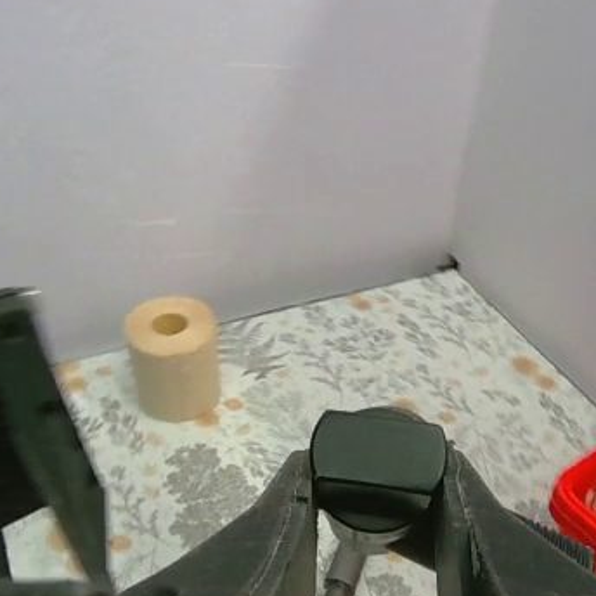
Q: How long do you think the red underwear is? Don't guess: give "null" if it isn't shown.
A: null
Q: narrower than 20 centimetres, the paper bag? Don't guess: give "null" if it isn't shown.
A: null
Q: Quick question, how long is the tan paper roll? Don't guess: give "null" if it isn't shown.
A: 14.6 centimetres
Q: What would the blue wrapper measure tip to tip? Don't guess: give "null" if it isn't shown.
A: null
